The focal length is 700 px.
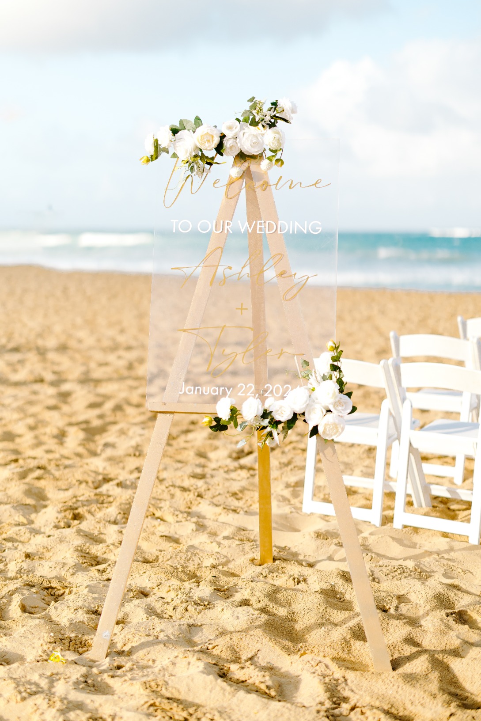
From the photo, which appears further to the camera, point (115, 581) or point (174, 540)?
point (174, 540)

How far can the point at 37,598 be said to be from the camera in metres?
2.76

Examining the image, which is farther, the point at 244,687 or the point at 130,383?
the point at 130,383

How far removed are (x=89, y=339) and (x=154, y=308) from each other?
24.0ft

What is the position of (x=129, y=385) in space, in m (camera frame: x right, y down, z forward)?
(-1.11, 0.24, 6.96)

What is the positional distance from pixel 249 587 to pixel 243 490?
1.43m

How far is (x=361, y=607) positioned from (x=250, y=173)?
148cm

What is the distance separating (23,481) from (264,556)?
182cm

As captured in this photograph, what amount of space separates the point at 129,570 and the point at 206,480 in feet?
6.82

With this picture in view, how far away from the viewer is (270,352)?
246cm

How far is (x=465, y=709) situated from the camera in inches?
80.6

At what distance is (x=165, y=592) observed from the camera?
284 cm

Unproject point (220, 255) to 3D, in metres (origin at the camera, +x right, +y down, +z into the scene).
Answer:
(-0.07, -0.36, 2.36)

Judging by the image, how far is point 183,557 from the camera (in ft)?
10.5

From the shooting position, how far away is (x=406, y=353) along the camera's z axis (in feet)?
14.3

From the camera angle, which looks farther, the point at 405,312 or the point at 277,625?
the point at 405,312

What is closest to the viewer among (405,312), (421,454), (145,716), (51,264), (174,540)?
(145,716)

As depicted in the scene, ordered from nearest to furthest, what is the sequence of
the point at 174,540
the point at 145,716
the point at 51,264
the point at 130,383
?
the point at 145,716 → the point at 174,540 → the point at 130,383 → the point at 51,264

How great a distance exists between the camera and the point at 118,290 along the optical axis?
16.4m

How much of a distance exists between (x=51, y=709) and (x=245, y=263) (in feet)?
4.96

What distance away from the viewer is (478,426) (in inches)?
146

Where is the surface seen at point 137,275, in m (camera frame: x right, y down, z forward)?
(-3.27, -2.71, 22.11)

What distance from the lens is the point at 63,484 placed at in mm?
4250
